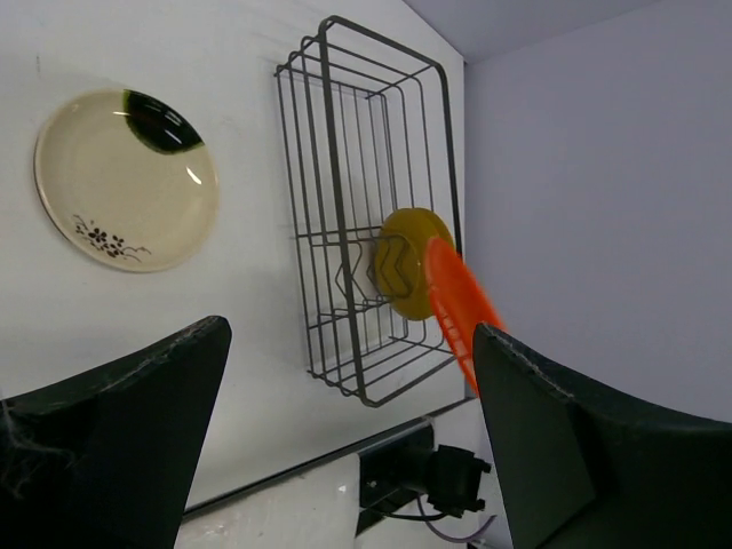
**Question:** How far in front of the tool tip does the round cream glossy plate at (128, 183) sit along the approach axis, ignoring sideways offset, in centimetres? Digits only.
**Answer:** 22.2

**Question:** how far sideways is the round cream glossy plate at (128, 183) from the tool tip
Measure in centimetres.
**Answer:** left: 19.9

